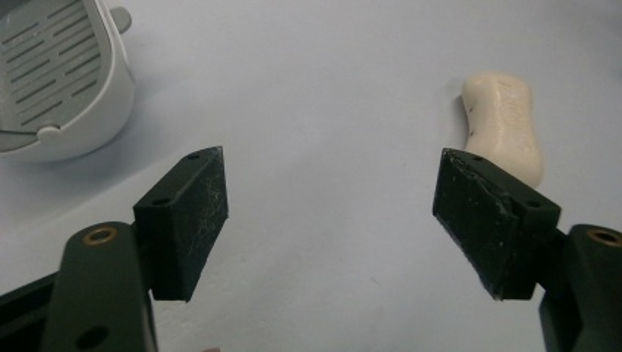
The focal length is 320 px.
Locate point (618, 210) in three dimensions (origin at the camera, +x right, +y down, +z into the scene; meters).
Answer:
(0.219, 0.025, 0.224)

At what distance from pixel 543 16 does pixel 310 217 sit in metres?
0.318

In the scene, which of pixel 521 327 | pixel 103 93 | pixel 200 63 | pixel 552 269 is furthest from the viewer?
pixel 200 63

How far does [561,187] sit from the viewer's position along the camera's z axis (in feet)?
0.744

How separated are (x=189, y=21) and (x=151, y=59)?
4.8cm

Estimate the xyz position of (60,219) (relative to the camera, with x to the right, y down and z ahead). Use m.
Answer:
(-0.141, 0.025, 0.178)

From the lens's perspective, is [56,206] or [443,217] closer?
[443,217]

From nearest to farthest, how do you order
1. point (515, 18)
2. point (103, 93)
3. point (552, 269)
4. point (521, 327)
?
1. point (552, 269)
2. point (103, 93)
3. point (521, 327)
4. point (515, 18)

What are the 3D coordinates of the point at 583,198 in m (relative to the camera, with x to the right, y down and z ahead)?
(0.195, 0.017, 0.225)

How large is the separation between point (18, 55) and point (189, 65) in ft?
0.318

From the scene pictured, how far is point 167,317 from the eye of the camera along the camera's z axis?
16.3 centimetres

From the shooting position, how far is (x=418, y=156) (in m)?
0.223

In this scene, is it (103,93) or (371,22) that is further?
(371,22)

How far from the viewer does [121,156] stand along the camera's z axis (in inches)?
7.81

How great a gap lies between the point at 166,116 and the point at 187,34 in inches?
3.06

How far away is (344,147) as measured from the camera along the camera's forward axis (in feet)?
0.718

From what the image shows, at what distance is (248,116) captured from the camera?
0.221 m

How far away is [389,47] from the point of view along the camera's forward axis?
265 mm

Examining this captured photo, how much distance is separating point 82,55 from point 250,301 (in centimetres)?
16.6

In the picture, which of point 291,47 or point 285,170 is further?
point 291,47

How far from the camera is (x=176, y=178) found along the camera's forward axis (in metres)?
0.083

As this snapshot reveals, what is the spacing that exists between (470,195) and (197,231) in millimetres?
75

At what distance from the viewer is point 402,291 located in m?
0.182
